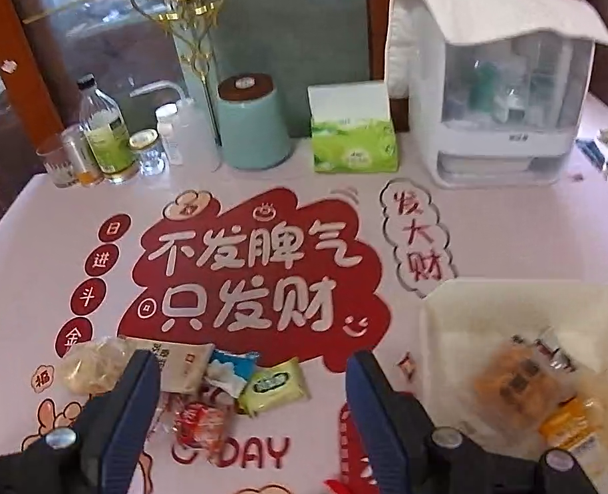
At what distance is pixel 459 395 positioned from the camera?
0.364 m

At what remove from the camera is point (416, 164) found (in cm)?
64.4

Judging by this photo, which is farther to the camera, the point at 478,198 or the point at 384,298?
the point at 478,198

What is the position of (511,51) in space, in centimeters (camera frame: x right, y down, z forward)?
(28.2, -25.3, 44.2)

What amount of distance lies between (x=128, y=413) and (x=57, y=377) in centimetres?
43.5

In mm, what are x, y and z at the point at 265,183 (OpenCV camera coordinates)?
(-60, -101, 638)

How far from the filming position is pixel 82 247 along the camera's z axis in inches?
22.48

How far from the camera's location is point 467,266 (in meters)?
0.492

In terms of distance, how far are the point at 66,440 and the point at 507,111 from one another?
0.588 meters

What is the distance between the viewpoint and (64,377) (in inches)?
15.16

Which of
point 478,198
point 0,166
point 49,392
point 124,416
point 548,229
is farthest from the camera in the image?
point 0,166

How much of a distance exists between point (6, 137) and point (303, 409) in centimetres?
176.7

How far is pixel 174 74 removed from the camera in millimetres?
653

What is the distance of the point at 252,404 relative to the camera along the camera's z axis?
37.4cm

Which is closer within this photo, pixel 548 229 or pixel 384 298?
pixel 384 298

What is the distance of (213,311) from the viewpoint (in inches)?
18.68

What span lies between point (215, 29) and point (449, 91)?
392 mm

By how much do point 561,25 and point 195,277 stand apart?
591mm

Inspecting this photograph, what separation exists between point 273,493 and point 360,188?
43.9cm

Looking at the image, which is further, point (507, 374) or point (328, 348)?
point (328, 348)

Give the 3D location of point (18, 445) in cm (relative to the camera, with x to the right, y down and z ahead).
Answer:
(-32.5, 23.5, 34.6)

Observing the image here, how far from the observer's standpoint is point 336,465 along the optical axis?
0.340m

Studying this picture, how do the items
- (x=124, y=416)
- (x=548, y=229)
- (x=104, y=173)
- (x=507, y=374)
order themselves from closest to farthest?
(x=124, y=416) < (x=507, y=374) < (x=548, y=229) < (x=104, y=173)
